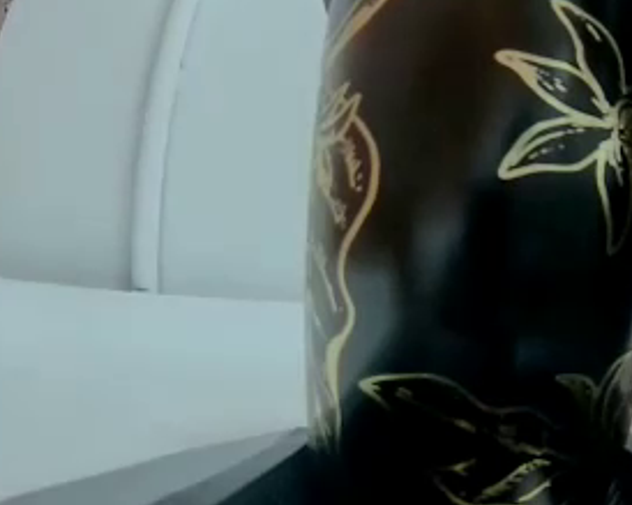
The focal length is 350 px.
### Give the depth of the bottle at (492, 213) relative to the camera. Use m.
0.052

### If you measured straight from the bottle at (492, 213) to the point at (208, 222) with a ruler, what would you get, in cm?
57.3

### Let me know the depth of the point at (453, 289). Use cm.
5.6

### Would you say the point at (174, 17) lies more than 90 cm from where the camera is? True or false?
False

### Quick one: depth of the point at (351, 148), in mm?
68

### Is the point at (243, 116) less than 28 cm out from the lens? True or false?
False

